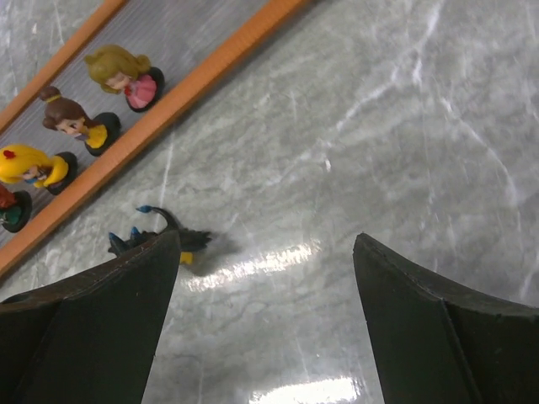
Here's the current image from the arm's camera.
[INFO] gap fingertips the toy near (x=119, y=71): 21 cm
